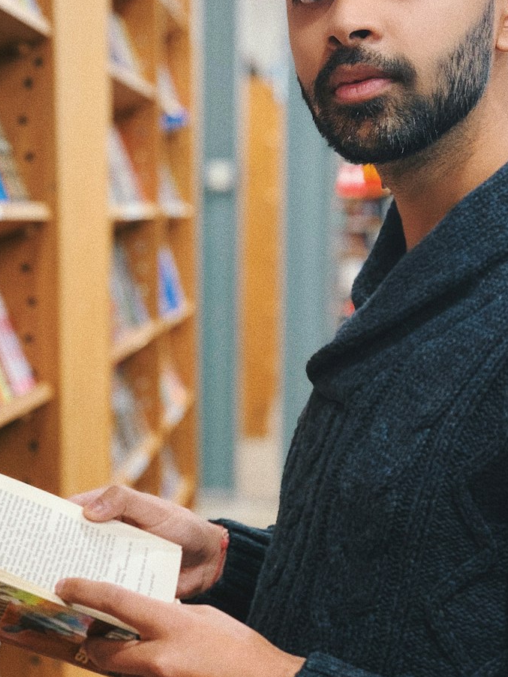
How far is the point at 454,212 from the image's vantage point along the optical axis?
0.85m

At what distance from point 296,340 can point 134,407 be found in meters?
1.32

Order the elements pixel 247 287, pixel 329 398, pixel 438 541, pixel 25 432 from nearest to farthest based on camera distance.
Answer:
pixel 438 541 < pixel 329 398 < pixel 25 432 < pixel 247 287

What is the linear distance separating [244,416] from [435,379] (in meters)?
5.40

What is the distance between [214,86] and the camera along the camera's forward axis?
4.33m

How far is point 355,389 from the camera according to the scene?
895mm

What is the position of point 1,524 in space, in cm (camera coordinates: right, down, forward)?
(-25, 18, 90)

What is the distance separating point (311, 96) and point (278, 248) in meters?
5.41

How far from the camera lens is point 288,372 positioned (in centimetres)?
420

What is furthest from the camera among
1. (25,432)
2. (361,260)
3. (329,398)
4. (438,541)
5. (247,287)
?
(247,287)

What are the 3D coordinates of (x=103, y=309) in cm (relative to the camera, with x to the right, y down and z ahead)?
(-34, -7, 204)

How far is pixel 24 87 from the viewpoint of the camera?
5.84 feet

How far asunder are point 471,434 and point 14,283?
1258 millimetres

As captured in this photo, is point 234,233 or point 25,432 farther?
point 234,233

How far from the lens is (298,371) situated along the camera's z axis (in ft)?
13.7

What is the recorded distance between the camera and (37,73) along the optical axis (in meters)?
1.77

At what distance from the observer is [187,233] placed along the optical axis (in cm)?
407

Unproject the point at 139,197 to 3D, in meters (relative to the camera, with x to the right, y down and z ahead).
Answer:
(-0.39, -0.48, 3.05)

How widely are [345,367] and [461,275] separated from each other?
6.6 inches

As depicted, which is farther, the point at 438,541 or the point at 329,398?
the point at 329,398

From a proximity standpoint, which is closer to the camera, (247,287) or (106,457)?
(106,457)

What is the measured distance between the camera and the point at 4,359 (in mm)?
1717

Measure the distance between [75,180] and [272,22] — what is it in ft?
21.7
